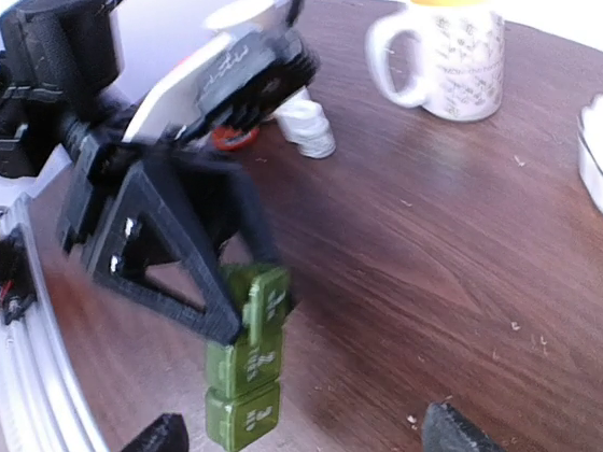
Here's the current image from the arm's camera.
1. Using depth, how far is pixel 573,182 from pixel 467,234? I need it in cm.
11.4 cm
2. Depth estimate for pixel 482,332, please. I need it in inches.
8.3 in
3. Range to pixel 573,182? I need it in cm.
24.9 cm
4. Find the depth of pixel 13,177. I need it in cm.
19.5 cm
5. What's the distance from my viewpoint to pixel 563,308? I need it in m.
0.199 m
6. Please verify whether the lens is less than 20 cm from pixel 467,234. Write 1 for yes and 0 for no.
0
